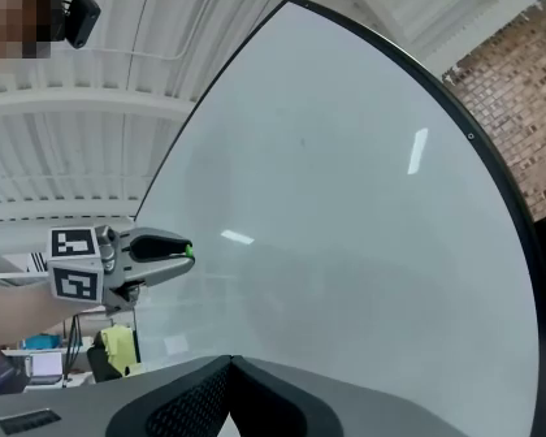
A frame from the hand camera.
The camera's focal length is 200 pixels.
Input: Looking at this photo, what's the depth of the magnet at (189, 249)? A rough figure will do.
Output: roughly 0.27m
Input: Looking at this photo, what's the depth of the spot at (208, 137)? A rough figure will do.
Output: roughly 0.44m
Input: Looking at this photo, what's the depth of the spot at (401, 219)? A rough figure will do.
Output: roughly 0.18m
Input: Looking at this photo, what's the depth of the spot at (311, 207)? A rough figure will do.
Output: roughly 0.24m
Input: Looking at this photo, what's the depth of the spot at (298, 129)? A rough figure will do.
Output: roughly 0.27m
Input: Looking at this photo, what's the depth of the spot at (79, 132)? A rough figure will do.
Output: roughly 1.26m
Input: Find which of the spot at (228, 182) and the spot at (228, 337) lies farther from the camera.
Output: the spot at (228, 182)
